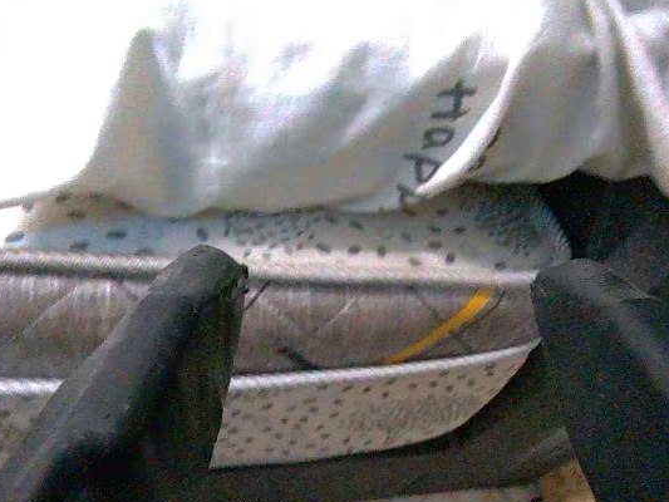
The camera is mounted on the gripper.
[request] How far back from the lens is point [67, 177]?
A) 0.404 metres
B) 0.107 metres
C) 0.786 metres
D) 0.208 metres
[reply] D
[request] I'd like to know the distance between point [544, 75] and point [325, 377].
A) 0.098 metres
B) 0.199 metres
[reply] B
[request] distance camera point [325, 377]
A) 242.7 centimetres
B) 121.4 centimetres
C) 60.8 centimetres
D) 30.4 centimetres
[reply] D
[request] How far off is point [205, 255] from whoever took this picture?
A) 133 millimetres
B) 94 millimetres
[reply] B
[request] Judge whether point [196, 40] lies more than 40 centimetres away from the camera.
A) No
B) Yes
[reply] A
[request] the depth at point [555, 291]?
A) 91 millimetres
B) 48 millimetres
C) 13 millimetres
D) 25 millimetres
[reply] A
